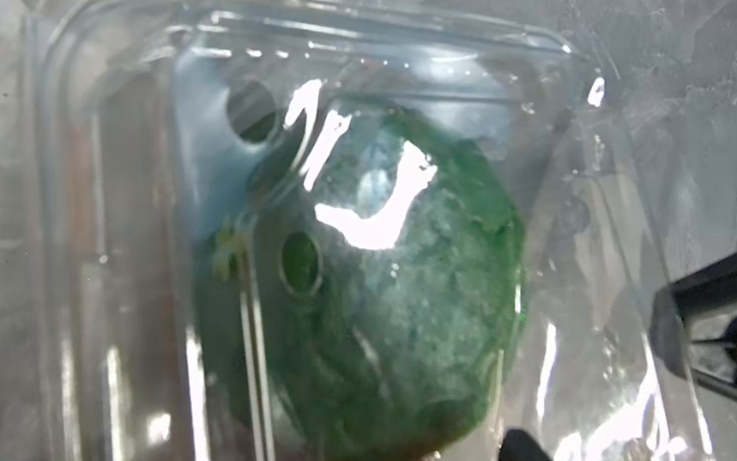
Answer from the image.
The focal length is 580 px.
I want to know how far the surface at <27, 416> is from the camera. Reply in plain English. About 11.3 centimetres.
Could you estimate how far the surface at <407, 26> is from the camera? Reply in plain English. 19.3 centimetres.
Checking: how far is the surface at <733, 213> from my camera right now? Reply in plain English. Estimated at 34.8 centimetres.
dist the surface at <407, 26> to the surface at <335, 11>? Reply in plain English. Roughly 3.1 centimetres.
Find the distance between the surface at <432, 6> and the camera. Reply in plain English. 20.2 centimetres.
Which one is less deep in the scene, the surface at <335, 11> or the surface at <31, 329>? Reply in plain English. I'd say the surface at <31, 329>.
